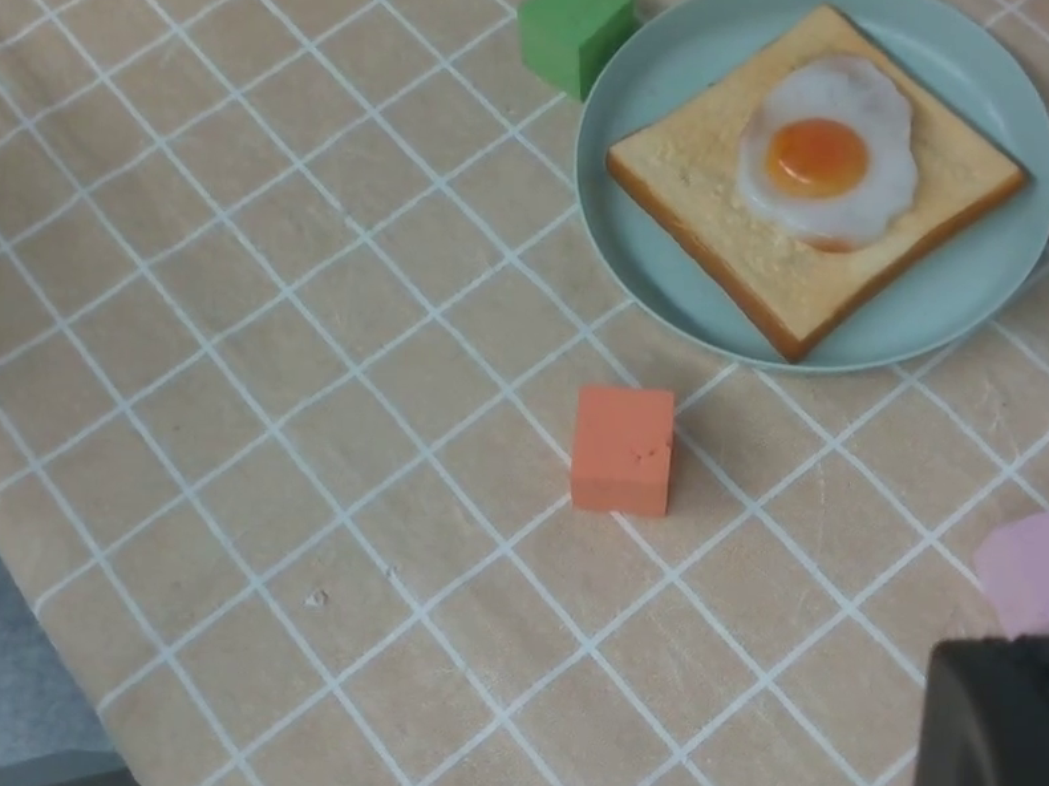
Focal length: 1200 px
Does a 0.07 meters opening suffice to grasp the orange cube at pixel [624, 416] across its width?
yep
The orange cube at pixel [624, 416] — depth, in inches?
Estimated at 16.7 inches.
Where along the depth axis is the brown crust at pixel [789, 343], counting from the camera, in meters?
Roughly 0.450 meters from the viewpoint.
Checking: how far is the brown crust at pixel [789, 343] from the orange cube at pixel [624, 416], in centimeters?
7.4 centimeters
